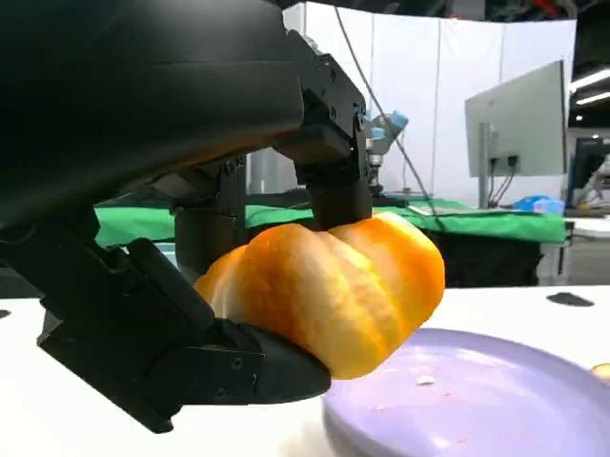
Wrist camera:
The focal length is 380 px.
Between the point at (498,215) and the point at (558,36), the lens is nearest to the point at (498,215).
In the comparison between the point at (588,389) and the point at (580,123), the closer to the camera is the point at (588,389).
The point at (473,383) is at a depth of 30 cm.
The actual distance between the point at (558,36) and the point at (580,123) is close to 287 cm.
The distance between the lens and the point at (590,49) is 407 cm.
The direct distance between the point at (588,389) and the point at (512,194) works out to 209 cm.
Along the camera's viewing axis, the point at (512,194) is 210 cm out.
